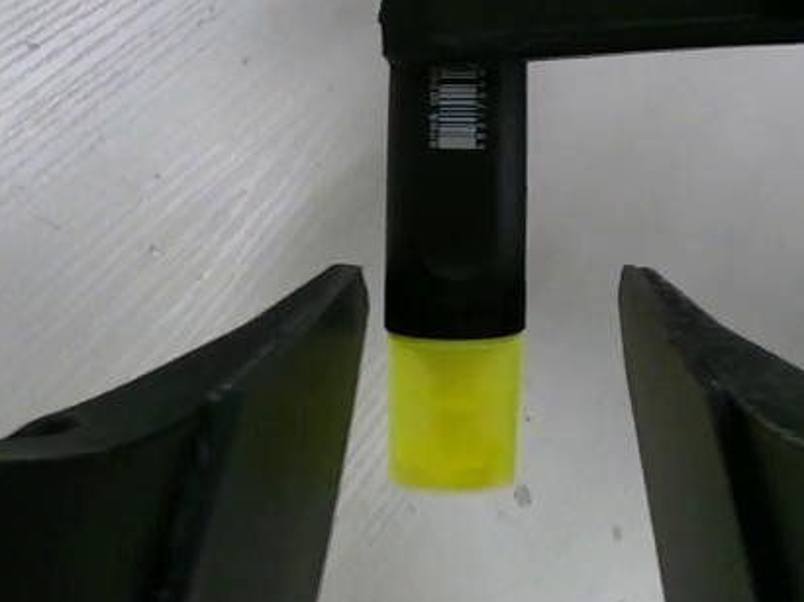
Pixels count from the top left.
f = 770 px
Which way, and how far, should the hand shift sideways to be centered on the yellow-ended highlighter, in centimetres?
Left 0.6 cm
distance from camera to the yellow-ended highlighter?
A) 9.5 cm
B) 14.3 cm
B)
